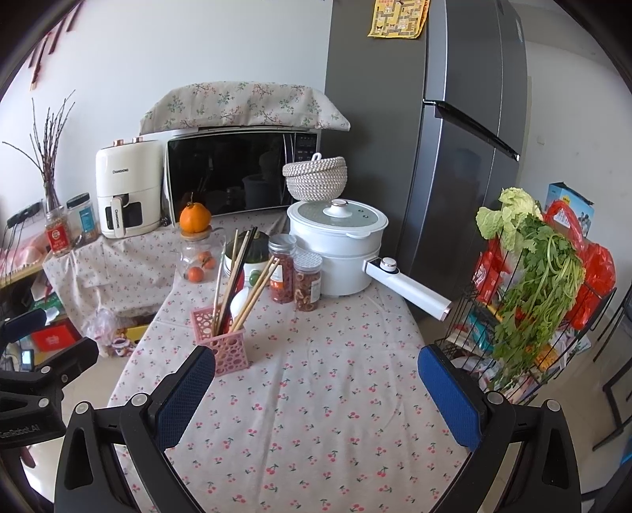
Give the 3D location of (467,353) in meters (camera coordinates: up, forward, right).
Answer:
(-0.184, 0.491, 0.363)

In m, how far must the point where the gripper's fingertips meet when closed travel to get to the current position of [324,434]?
0.257

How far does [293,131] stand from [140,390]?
0.736 m

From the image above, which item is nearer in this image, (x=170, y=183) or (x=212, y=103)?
(x=212, y=103)

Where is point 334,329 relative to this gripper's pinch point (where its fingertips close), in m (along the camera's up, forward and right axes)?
(-0.070, 0.361, 0.032)

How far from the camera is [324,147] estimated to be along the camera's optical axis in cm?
94.3

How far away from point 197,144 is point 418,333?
711mm

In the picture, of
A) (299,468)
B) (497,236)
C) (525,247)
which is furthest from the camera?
(497,236)

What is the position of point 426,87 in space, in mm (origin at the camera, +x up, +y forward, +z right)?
(512, 455, 291)

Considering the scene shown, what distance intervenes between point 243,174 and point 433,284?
751mm

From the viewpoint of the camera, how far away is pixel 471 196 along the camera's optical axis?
2.279ft

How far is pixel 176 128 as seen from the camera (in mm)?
427

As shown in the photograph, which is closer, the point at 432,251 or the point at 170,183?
the point at 170,183

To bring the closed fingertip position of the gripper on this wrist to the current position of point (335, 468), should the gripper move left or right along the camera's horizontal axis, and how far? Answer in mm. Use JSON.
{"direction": "right", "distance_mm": 23}

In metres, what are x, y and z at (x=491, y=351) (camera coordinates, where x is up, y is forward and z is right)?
(-0.160, 0.411, 0.374)

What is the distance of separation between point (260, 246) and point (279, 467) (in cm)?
46.4

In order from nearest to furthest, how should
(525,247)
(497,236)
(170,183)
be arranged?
(525,247), (497,236), (170,183)

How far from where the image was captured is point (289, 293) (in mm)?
537

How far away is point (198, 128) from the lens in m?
0.482

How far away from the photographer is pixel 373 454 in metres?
0.272

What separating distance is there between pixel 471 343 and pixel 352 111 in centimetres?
83.6

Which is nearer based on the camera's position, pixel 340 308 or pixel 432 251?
pixel 340 308

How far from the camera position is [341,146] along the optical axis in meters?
0.846

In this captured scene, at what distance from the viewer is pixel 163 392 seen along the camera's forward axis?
68mm

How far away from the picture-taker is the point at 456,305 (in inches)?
40.87

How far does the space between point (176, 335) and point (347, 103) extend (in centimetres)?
92.5

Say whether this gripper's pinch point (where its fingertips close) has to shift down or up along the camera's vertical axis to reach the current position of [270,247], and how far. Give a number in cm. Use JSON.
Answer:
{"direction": "up", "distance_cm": 9.6}
